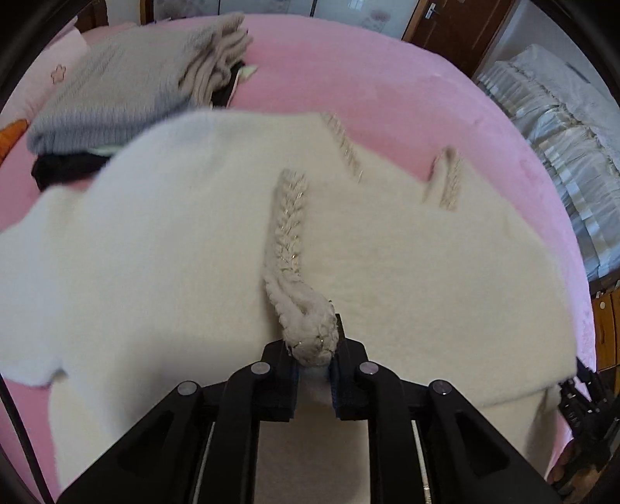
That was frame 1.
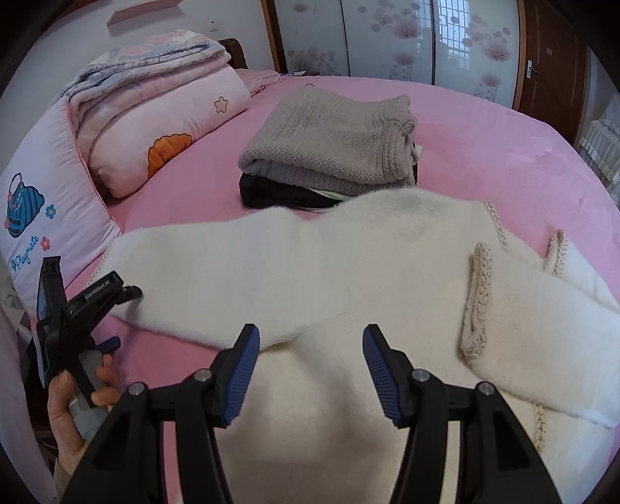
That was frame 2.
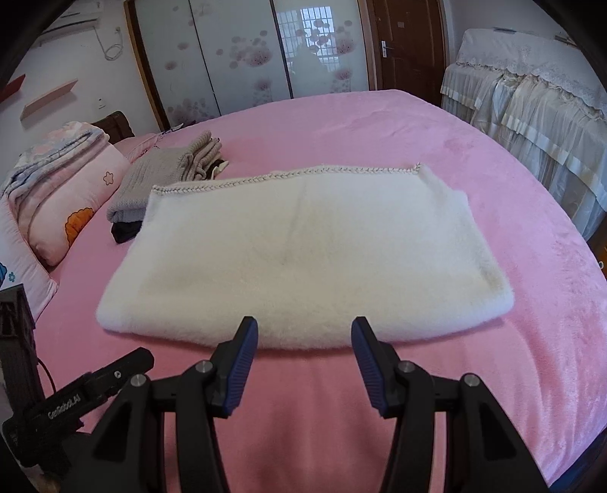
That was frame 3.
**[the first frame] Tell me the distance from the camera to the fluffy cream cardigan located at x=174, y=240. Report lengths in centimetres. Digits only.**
13.7

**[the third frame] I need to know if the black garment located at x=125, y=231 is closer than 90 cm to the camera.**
Yes

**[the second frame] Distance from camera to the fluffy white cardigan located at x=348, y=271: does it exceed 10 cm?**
Yes

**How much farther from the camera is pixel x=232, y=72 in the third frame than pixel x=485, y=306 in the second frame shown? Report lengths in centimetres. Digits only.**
131.4

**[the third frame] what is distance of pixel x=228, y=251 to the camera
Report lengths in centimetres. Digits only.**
28.4

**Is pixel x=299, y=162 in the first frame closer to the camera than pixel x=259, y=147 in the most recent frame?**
Yes

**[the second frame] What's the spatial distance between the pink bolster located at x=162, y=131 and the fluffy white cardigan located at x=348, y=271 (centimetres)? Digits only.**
62.9

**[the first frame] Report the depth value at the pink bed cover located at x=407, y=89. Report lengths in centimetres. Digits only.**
35.1

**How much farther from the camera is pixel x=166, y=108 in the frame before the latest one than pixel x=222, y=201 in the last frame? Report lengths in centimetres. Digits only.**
11.0

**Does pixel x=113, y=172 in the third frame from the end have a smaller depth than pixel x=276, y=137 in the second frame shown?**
Yes

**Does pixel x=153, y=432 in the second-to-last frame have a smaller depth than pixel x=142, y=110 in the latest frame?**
Yes

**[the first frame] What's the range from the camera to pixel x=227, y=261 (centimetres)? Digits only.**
13.9

